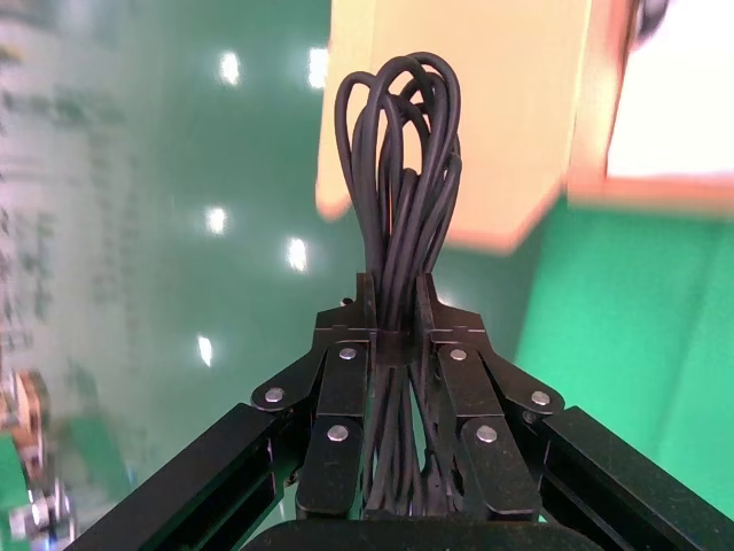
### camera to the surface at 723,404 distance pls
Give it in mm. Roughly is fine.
297

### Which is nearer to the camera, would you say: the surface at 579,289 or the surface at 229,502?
surface at 229,502

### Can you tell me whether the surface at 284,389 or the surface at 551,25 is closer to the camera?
surface at 284,389

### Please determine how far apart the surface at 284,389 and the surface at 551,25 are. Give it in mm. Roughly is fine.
330

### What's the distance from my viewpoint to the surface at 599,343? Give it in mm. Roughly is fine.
345

